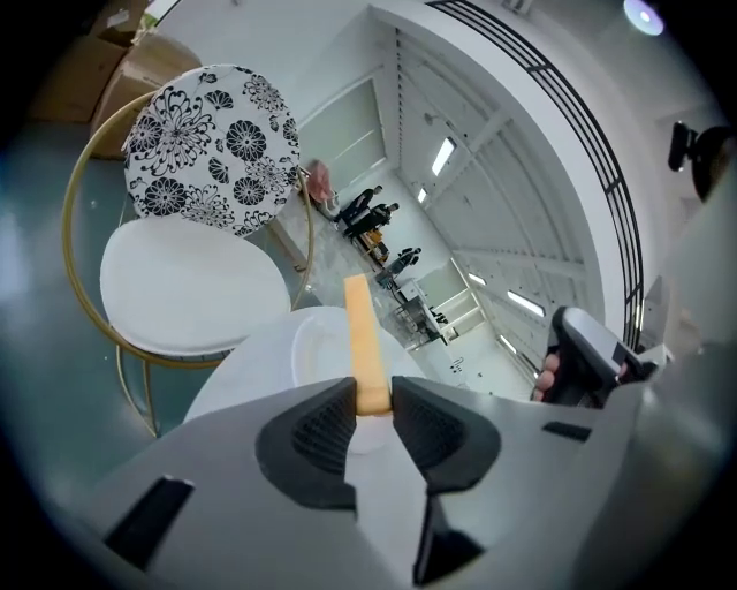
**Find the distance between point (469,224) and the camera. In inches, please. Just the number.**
149.5

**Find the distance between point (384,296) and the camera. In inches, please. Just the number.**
179.8

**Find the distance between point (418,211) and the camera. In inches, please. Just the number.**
223.5

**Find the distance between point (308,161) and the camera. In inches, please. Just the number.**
116.4

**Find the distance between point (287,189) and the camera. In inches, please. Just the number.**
15.7

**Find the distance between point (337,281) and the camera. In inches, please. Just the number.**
104.3

